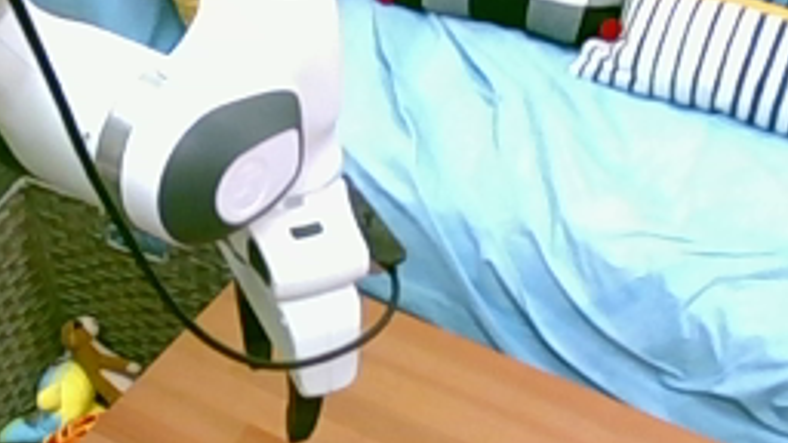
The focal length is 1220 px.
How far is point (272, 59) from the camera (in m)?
0.67
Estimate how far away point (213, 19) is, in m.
0.67
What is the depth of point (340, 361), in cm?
79.1
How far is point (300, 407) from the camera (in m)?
0.88
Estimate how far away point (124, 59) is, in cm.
68.9
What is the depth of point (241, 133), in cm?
65.6
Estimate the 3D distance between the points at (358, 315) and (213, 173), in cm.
16.5
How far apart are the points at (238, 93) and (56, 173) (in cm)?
11.6
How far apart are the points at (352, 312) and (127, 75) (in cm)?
20.4
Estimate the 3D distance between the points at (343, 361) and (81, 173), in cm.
21.2
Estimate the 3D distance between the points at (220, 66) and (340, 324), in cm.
18.7
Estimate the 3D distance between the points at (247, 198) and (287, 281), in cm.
8.5
